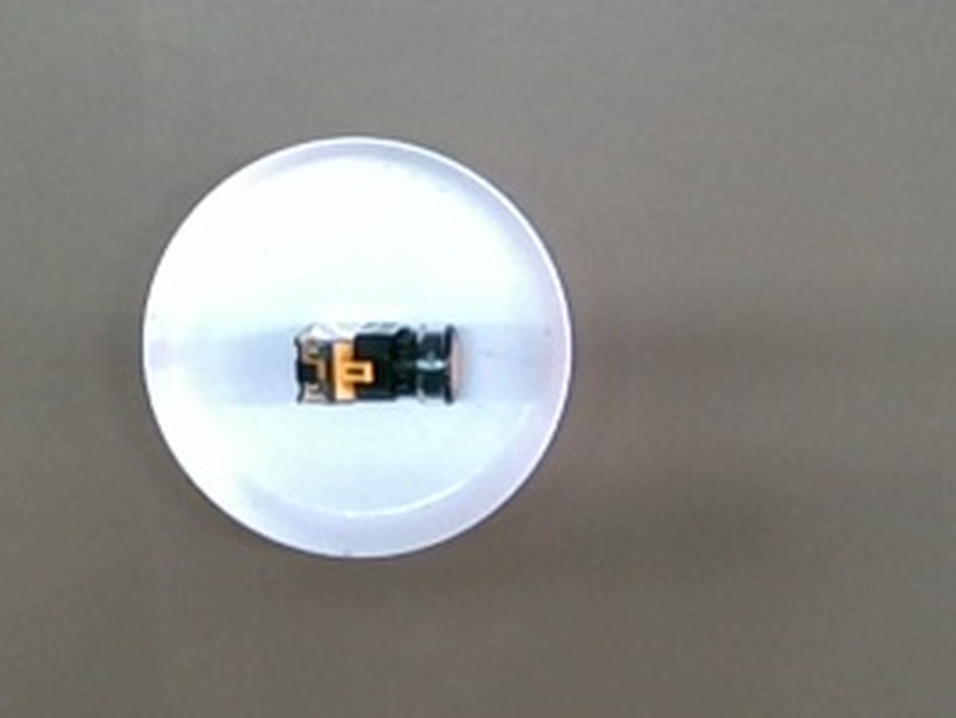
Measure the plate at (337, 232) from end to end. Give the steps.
Real size: about 18.4 cm
Endpoints: (145, 346), (569, 346)
Apparent size = 569 - 145 = 424 px
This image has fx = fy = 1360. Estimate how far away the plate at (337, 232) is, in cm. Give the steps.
Distance = focal length * real size / apparent size = 1360 * 18.4 / 424 = 59.0 cm
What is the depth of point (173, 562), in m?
0.622
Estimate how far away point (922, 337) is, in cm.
59.8
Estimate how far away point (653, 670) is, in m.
0.625
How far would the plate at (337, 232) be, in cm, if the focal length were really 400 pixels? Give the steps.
Distance = focal length * real size / apparent size = 400 * 18.4 / 424 = 17.4 cm
